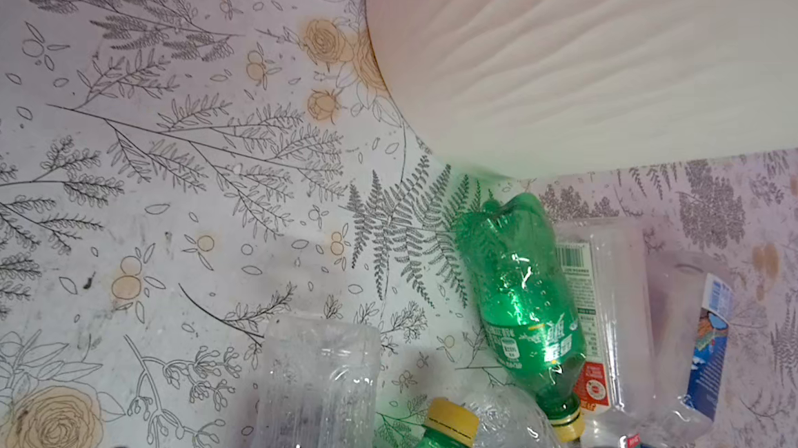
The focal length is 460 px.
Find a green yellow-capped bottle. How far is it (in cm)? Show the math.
Position in the image: (502, 236)
Edge pixels: (486, 334), (574, 306)
Apparent size = sqrt((574 - 486)^2 + (334 - 306)^2) = 92 px
Actual size ≈ 6.0 cm
Depth = focal length * actual size / apparent size = 460 * 6.0 / 92 = 30.0 cm
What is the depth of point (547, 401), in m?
0.319
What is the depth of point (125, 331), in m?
0.227
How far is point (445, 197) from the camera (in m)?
0.336
